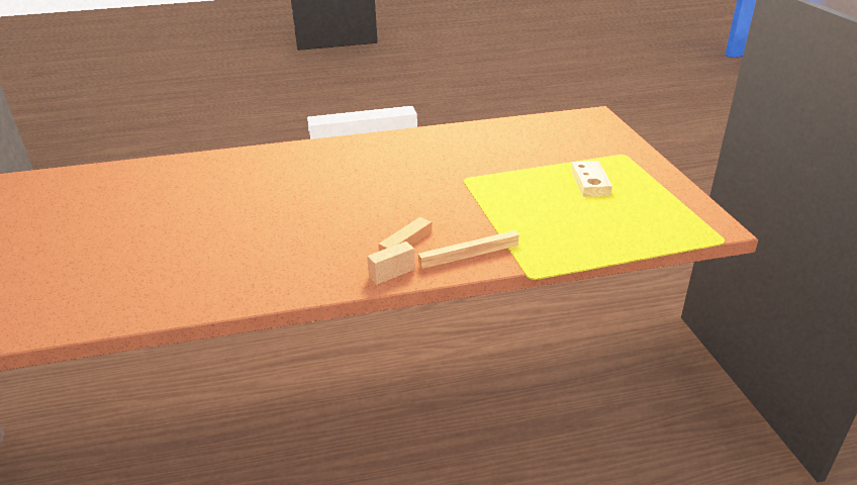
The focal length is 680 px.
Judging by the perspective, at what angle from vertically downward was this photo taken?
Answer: roughly 56°
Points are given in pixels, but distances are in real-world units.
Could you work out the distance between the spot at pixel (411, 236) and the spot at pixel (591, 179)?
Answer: roughly 14.1 inches
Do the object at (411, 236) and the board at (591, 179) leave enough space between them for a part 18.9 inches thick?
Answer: nope
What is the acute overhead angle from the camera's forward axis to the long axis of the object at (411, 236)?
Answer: roughly 40°
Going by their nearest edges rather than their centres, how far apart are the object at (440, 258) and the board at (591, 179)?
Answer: roughly 7.4 inches
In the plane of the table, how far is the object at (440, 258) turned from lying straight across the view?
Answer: roughly 21°
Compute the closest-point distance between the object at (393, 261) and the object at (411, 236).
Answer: roughly 0.8 inches
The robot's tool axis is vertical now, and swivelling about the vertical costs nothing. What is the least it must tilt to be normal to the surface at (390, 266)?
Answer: roughly 90°
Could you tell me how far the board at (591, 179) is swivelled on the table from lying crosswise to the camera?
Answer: roughly 88°
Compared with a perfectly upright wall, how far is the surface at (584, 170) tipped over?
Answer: roughly 88°
